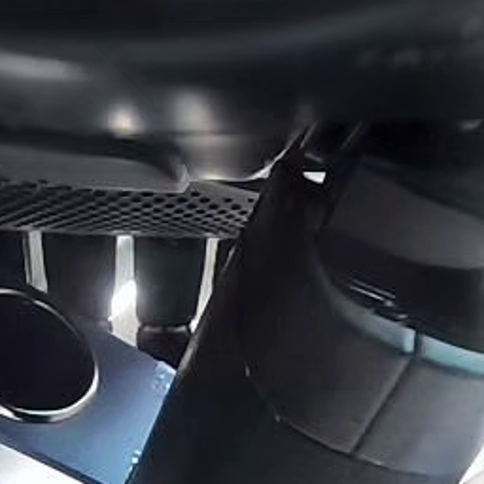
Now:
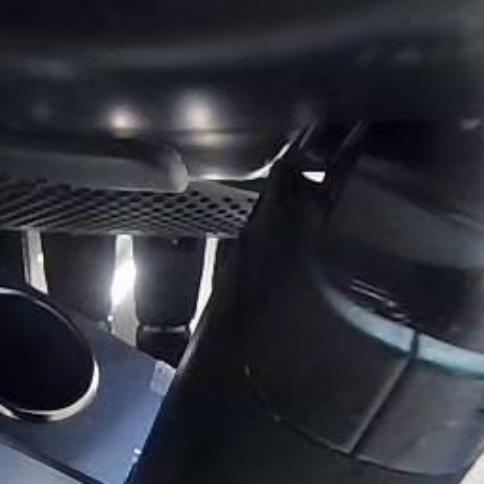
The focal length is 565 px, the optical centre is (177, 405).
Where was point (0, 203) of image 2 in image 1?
on the gripper
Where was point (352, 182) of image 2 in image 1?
on the gripper
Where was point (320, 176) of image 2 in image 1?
on the gripper
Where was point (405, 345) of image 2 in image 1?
on the gripper
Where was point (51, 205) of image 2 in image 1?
on the gripper
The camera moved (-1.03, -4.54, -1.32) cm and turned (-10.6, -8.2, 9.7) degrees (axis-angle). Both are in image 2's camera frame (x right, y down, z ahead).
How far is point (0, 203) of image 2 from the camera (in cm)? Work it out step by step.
Match in image 1: it moves with the camera, so can't triangulate
Depth ≈ 7.5 cm
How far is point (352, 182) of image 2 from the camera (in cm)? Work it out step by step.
Match in image 1: it moves with the camera, so can't triangulate
Depth ≈ 4.7 cm
